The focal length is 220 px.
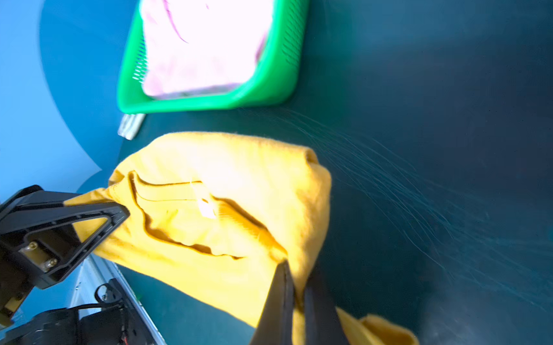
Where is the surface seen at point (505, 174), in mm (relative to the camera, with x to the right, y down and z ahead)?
(182, 1, 161)

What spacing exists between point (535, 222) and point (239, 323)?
1.041 feet

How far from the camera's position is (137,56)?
412 millimetres

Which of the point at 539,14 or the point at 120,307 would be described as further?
the point at 120,307

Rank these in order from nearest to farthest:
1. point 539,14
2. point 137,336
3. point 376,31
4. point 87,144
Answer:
point 539,14 → point 376,31 → point 137,336 → point 87,144

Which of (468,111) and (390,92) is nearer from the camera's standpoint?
(468,111)

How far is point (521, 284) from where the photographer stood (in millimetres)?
152

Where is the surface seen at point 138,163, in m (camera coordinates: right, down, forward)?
(-0.119, -0.008, 0.194)

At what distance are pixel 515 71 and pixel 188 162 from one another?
10.56 inches

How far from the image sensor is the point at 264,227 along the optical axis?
4.66 inches

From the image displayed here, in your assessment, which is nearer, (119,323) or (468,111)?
(468,111)

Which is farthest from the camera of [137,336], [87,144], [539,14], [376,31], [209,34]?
[87,144]

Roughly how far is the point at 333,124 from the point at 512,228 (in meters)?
0.173

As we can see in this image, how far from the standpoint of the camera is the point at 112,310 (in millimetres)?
456

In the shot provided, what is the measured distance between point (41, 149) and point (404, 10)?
77.6 centimetres

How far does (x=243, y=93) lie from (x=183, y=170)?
3.80 inches

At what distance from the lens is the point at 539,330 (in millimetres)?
145

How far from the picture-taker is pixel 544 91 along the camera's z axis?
153 millimetres

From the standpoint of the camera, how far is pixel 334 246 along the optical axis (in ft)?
0.772

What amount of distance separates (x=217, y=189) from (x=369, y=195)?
0.157 metres

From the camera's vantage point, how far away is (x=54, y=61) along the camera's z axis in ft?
1.689

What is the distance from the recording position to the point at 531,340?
0.146m

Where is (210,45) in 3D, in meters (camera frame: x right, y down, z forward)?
(-0.101, -0.183, 0.330)
